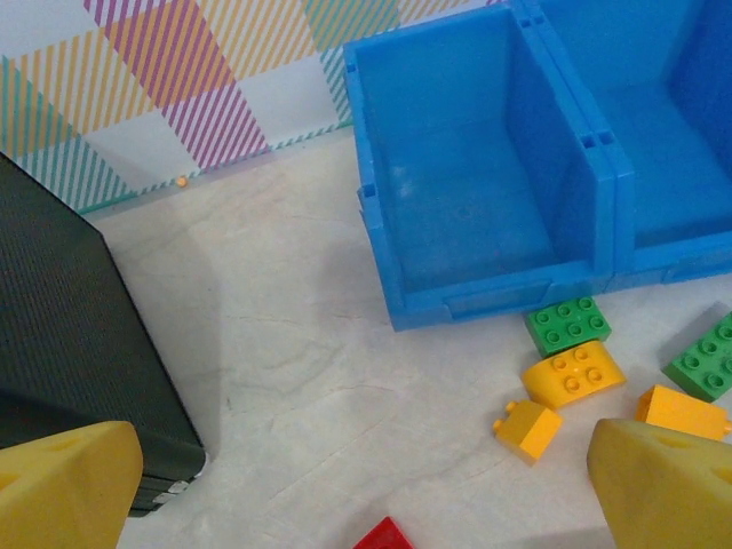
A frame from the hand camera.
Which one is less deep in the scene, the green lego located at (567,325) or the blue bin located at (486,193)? The green lego.
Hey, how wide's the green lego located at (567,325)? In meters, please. Approx. 0.031 meters.
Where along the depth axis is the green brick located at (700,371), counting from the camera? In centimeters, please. Approx. 28.8 centimeters.
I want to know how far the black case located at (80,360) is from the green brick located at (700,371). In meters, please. Approx. 0.385 meters.
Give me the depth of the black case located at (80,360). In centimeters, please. Approx. 25.9 centimeters.
